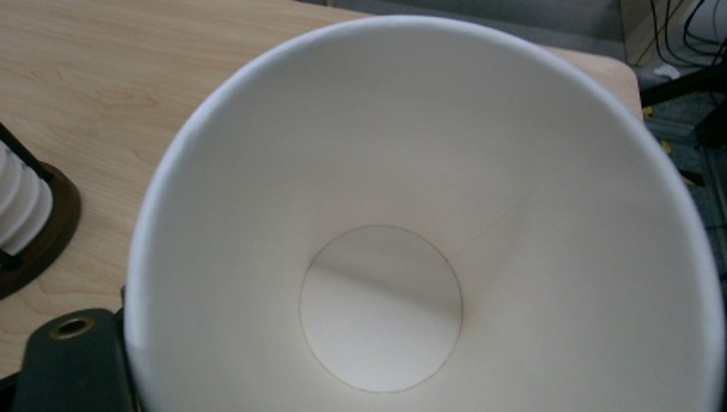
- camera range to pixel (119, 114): 29.9 cm
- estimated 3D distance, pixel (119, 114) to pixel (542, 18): 158.3 cm
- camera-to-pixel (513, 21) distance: 141.5 cm
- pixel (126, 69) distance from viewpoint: 33.2 cm
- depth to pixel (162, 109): 30.3 cm
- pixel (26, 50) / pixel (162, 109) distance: 16.9 cm
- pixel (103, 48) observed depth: 34.9 cm
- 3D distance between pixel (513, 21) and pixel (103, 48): 145.5 cm
